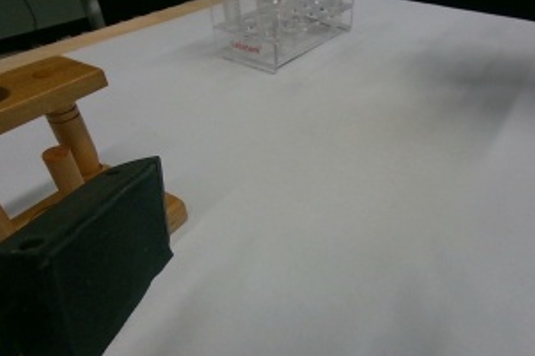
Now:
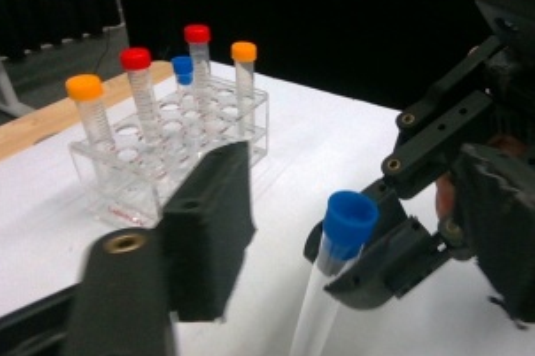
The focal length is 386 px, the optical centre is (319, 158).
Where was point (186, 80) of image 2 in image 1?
out of view
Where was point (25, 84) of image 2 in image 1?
hidden
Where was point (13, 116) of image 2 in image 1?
hidden
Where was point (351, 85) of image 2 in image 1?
hidden
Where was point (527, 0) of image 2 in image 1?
out of view
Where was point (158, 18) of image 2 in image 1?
out of view
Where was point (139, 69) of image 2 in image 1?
out of view
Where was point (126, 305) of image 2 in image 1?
on the gripper
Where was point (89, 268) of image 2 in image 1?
on the gripper
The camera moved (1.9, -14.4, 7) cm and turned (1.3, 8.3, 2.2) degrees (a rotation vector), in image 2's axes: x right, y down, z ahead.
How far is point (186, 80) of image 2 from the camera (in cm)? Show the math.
Match in image 1: out of view, so can't triangulate
Depth ≈ 31.7 cm
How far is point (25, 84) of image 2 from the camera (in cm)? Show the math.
Match in image 1: hidden, so can't triangulate
Depth ≈ 176.3 cm
